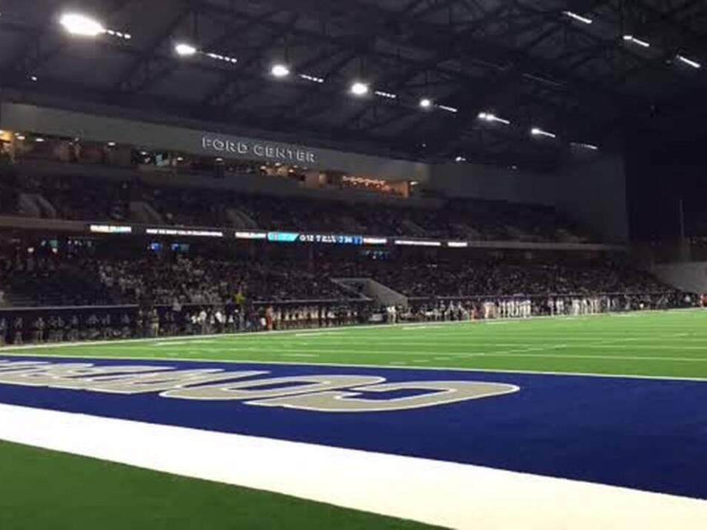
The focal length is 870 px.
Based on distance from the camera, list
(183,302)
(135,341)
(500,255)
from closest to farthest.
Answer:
(135,341)
(183,302)
(500,255)

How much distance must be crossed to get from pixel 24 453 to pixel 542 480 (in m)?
4.11

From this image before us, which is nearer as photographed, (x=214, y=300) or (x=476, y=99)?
(x=214, y=300)

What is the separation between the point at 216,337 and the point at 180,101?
17.2 metres

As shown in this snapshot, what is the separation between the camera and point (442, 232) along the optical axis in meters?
53.3

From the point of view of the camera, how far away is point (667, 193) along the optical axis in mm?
60459

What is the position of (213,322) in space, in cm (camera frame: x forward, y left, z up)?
(3618, 575, -236)

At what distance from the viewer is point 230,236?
138 ft

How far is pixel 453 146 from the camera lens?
56.2 m

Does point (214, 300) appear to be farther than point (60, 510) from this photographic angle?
Yes

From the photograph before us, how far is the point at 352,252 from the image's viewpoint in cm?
5196

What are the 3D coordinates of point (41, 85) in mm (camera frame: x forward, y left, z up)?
(39215, 13818, 7955)

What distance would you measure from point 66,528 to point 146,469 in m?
1.65

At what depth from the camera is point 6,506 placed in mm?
5057

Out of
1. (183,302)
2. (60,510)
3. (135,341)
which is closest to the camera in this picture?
(60,510)

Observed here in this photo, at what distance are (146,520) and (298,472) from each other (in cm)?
141

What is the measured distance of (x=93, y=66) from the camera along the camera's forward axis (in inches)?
1516

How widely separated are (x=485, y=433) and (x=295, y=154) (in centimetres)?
3926

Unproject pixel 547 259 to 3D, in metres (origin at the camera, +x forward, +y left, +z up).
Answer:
(61.59, -13.85, 0.39)

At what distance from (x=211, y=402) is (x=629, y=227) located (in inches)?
2247

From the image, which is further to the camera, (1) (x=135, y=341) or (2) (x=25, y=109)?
(2) (x=25, y=109)

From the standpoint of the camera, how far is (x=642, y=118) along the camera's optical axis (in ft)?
173

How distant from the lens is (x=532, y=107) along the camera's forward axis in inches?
1947
